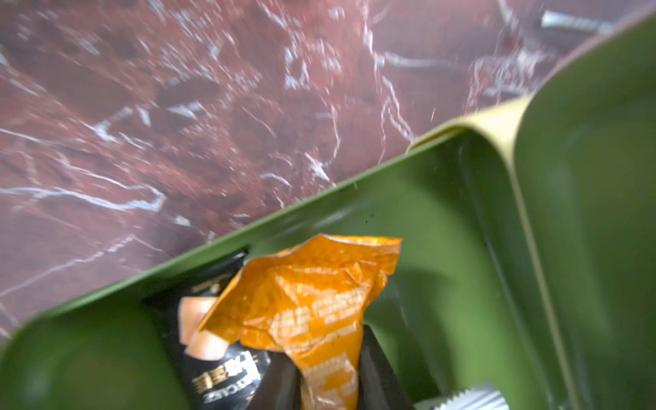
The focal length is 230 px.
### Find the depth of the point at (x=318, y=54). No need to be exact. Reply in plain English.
The camera depth at the point at (x=318, y=54) is 14 cm.

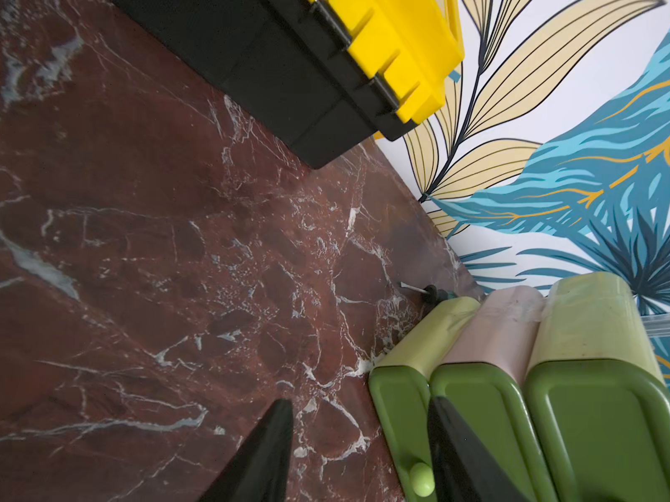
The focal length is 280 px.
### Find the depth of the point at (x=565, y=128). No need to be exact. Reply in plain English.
The camera depth at the point at (x=565, y=128) is 37 cm.

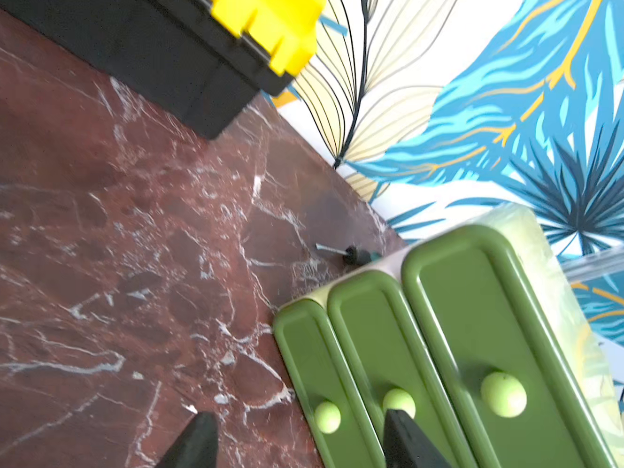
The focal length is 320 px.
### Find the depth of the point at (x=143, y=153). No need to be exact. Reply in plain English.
The camera depth at the point at (x=143, y=153) is 30 cm.

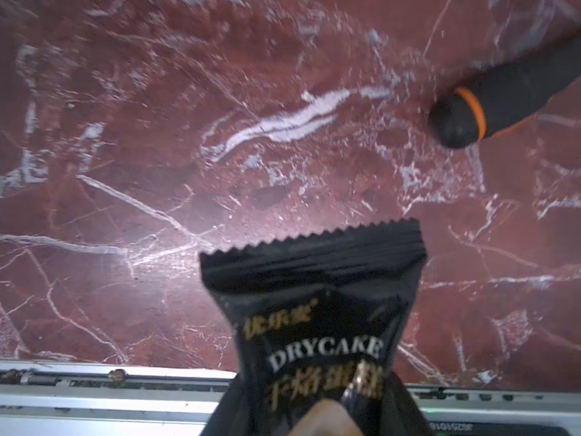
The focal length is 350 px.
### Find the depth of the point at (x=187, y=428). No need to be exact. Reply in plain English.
The camera depth at the point at (x=187, y=428) is 30 cm.

